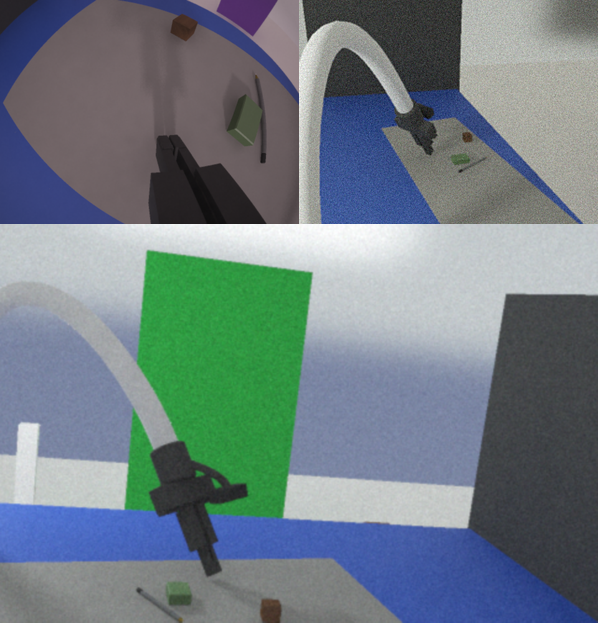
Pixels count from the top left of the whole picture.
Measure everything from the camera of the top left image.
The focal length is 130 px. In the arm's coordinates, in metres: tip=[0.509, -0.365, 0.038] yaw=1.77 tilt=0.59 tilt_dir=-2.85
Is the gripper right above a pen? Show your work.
Pen: at (262, 120)
Going straight down, the gripper lands at: (165, 145)
Offset right in the image ≈ 0.136 m
Offset up in the image ≈ 0.014 m
Image right, in the arm's axes = (cos(yaw), sin(yaw)) = (cos(1.77), sin(1.77)) = (-0.198, 0.980)
Image up, in the arm's axes = (-sin(yaw), cos(yaw)) = (-0.980, -0.198)
Move = offset right * image right + offset up * image up = 0.136 * (-0.198, 0.980) + 0.014 * (-0.980, -0.198) = (-0.041, 0.131) m
Goal = tip + move = (0.509, -0.365) + (-0.041, 0.131) = (0.468, -0.234) m
Length of the move = sqrt((-0.041)^2 + 0.131^2) = 0.137 m
Lined up (within 0.02 m)? 0.137 >= 0.02, so no
